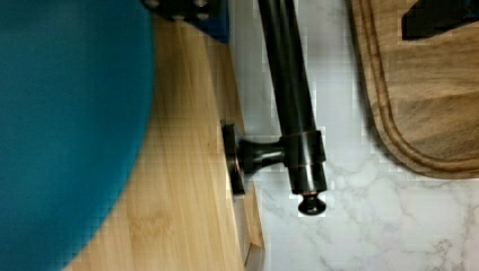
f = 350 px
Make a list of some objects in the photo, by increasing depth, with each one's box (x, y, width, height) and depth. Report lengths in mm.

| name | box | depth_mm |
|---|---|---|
| blue round plate | [0, 0, 154, 270] | 166 |
| black metal handle | [223, 0, 103, 215] | 201 |
| wooden cutting board | [350, 0, 129, 178] | 269 |

